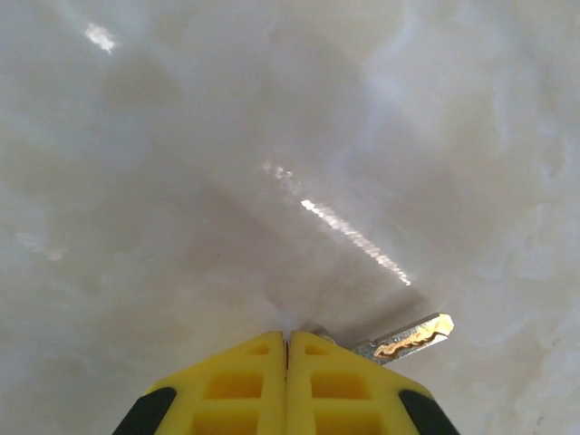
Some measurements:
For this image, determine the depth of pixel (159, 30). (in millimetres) 68 millimetres
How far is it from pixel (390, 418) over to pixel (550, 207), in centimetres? 8.6 centimetres
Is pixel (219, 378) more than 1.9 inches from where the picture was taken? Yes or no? yes
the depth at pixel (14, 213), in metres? 0.072 metres
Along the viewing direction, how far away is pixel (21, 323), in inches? 3.1 inches
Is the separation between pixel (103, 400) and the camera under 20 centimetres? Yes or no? yes
